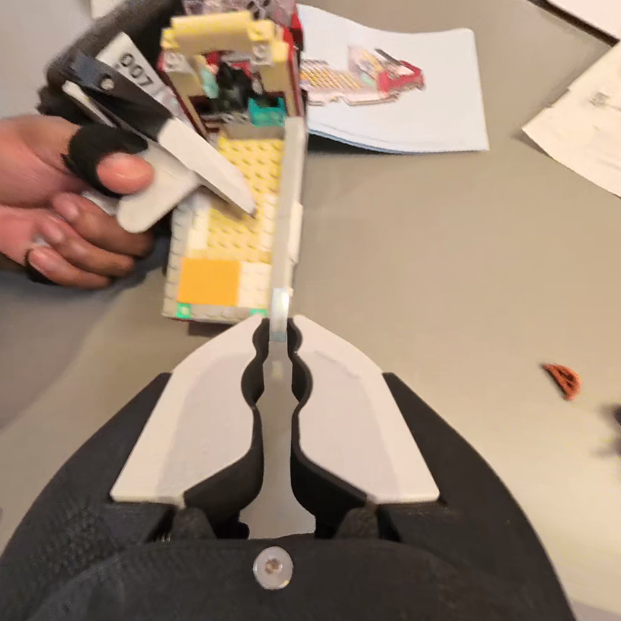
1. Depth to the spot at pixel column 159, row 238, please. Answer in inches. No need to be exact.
10 in.
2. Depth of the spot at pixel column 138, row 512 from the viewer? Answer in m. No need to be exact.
0.06 m.
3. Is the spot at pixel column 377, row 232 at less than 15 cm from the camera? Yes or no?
No.
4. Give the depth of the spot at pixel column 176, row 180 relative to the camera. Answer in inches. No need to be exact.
7 in.
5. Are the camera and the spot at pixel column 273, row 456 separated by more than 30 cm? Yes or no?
No.
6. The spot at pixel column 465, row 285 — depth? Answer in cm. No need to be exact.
22 cm.
